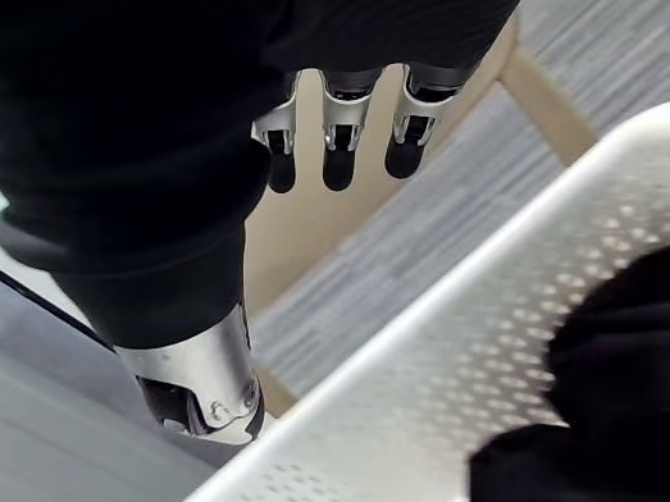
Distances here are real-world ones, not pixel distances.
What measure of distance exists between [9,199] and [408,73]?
0.346ft

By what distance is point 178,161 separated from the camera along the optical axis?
2.15 inches

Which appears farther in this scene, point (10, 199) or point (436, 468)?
point (436, 468)

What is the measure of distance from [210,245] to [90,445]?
0.451 metres

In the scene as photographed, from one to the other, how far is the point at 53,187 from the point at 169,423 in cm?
6.6

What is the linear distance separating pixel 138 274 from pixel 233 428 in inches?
2.00

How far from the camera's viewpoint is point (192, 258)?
0.064m

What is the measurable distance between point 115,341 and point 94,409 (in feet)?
1.474

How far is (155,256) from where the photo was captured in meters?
0.060

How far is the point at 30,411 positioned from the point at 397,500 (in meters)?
0.381

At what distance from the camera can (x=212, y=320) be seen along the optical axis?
0.247 ft

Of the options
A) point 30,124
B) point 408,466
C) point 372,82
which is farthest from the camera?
point 408,466

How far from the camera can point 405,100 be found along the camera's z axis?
0.442ft

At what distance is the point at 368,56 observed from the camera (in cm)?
6.7

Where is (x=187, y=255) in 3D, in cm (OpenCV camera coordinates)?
(-2.4, 0.1, 6.2)

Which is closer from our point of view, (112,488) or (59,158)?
(59,158)

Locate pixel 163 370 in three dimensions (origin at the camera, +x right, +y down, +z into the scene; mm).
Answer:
(-36, 25, 78)

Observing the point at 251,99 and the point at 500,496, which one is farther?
the point at 500,496

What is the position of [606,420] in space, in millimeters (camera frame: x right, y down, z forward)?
(97, 61, 144)

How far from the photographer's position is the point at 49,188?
0.049 meters

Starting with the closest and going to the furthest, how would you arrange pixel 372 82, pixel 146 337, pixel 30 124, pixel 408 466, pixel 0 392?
pixel 30 124 → pixel 146 337 → pixel 372 82 → pixel 408 466 → pixel 0 392

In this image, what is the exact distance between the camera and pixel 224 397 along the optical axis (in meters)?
0.087

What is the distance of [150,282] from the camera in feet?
0.210
